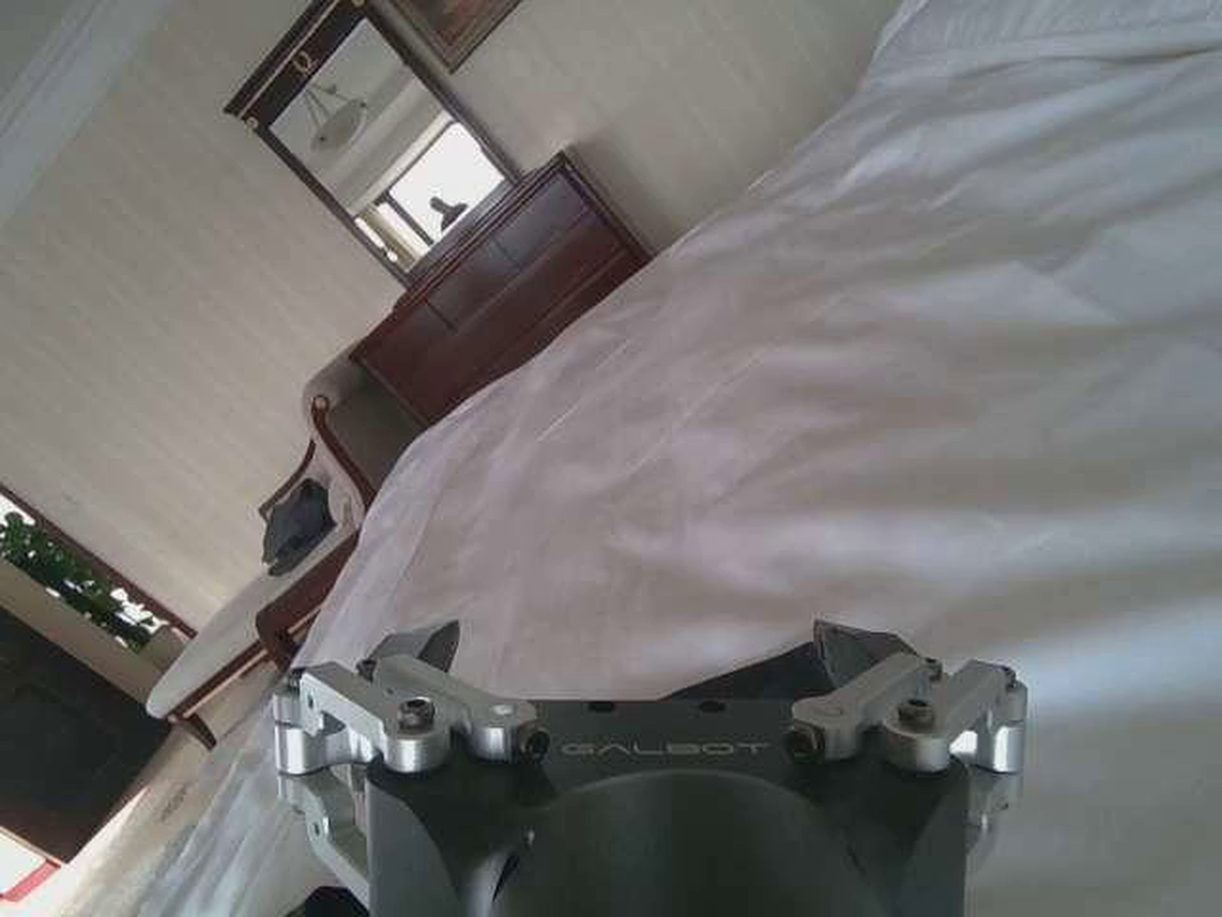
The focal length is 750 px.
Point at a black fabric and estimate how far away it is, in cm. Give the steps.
Pixel: (298, 524)
Endpoints: (264, 557), (326, 495)
Apparent size = sqrt((326 - 264)^2 + (557 - 495)^2) = 88 px
True size ≈ 39.7 cm
Distance = focal length * true size / apparent size = 750 * 39.7 / 88 = 338.4 cm
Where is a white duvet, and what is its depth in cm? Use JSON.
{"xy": [909, 396], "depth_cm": 43.2}
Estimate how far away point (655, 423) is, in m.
0.673
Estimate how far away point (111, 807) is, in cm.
403.5
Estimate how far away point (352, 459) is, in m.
2.882
